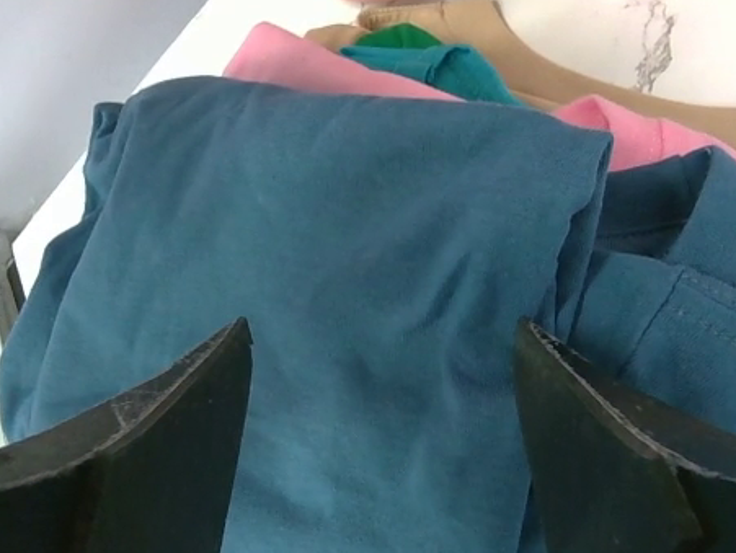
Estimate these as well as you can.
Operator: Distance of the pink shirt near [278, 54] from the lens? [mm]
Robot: 240 mm.
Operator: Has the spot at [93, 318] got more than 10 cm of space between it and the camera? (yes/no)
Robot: Yes.
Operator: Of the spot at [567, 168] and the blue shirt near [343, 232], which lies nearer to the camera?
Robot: The spot at [567, 168].
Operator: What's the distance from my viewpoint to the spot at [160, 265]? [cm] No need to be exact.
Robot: 20 cm.
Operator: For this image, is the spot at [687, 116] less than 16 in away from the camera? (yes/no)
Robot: Yes.
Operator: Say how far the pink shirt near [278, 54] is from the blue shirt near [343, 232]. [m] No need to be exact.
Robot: 0.10 m.
